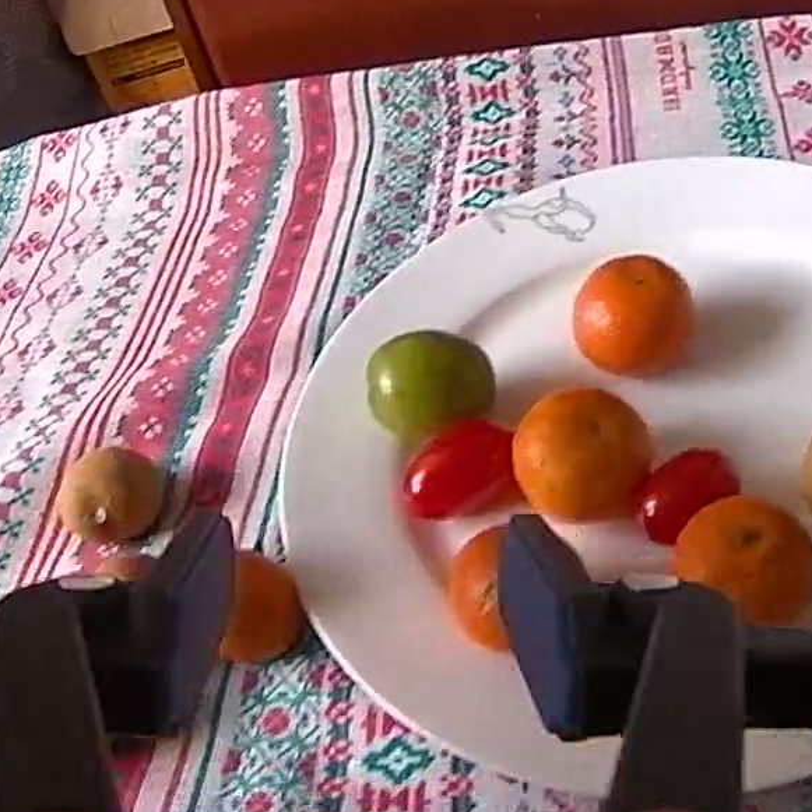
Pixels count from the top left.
If the robot turned its wrist camera as little as possible so that the orange located at (580, 446) just slipped out of view, would it turn left or right? Answer in JSON.
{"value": "left"}

If this photo were placed immediately to the right of another photo, would the orange located at (580, 446) be closer to the join than to this photo's outer edge? Answer in JSON.
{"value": "no"}

